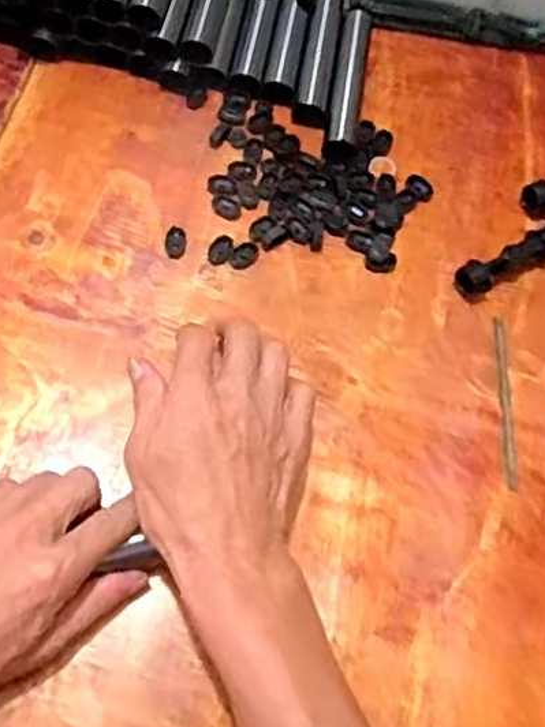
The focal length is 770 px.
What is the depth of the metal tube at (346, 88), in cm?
61.2
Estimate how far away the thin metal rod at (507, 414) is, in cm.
50.3
